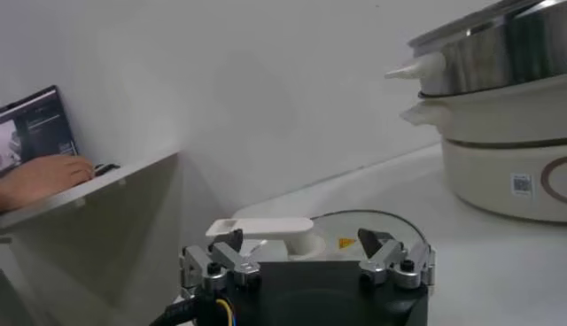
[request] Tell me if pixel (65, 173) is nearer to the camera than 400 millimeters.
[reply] no
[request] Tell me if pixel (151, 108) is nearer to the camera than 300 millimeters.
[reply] no
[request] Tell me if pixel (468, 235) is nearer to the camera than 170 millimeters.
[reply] no
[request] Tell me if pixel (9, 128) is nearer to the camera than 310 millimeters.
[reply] no
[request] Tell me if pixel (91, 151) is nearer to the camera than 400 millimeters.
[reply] no
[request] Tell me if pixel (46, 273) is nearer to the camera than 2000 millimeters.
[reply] yes
